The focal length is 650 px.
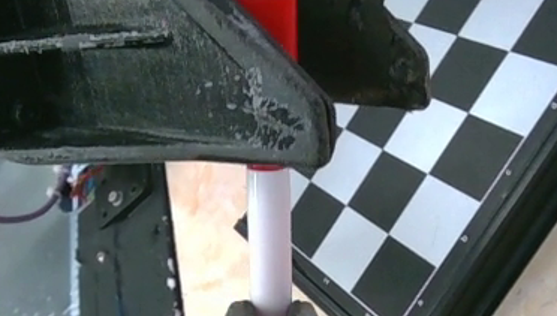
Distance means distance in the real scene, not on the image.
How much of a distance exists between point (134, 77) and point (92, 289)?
458mm

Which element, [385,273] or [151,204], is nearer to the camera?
[385,273]

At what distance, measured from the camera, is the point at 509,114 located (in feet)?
0.99

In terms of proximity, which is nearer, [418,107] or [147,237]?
[418,107]

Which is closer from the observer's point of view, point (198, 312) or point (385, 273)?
point (385, 273)

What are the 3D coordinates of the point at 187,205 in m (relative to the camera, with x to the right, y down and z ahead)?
(-0.072, 0.039, 0.518)

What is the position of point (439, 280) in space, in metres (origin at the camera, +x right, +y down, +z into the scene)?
(0.073, 0.056, 0.289)

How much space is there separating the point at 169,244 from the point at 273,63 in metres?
0.42

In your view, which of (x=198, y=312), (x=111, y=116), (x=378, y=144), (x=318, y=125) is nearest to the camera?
(x=318, y=125)

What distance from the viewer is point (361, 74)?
144 mm

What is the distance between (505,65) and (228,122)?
234 mm

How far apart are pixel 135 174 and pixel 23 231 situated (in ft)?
0.67

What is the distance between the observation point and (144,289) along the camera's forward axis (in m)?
0.51

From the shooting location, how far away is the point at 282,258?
13.0 cm

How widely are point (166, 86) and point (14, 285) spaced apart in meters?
0.60

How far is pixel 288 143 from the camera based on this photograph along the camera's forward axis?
0.372ft

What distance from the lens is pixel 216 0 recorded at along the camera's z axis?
0.372 feet

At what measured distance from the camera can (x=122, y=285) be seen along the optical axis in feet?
1.73

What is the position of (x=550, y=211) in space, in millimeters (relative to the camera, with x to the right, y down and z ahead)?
(130, 26, 304)

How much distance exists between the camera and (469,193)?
0.30 m

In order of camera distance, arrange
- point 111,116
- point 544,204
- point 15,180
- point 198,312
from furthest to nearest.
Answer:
point 15,180 → point 198,312 → point 544,204 → point 111,116

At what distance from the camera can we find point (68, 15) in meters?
0.14
